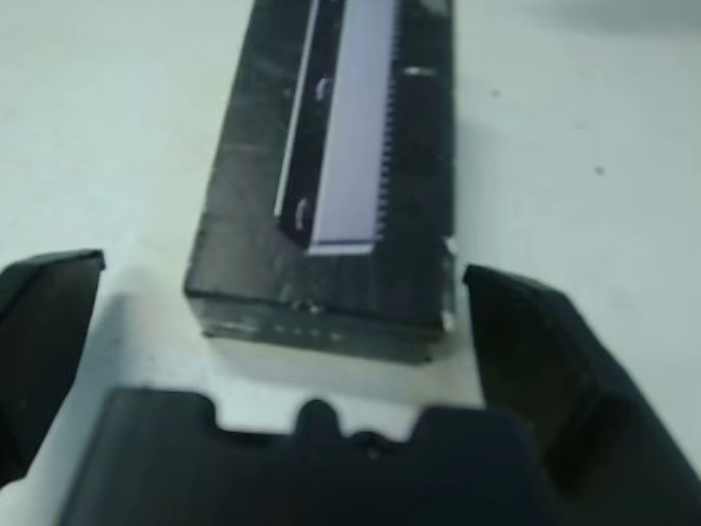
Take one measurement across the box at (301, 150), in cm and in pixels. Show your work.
Physical span ~ 5.7 cm
Endpoints: (219, 145), (453, 161)
Apparent span = sqrt((453 - 219)**2 + (161 - 145)**2) = 235 px
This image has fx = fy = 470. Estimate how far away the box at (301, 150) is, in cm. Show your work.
Distance from the camera = focal length * physical span / apparent span = 470 * 5.7 / 235 = 11.4 cm
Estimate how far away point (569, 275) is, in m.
0.140
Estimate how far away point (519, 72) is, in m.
0.198
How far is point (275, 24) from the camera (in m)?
0.131
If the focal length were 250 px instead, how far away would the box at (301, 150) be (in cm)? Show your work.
Distance from the camera = focal length * physical span / apparent span = 250 * 5.7 / 235 = 6.1 cm
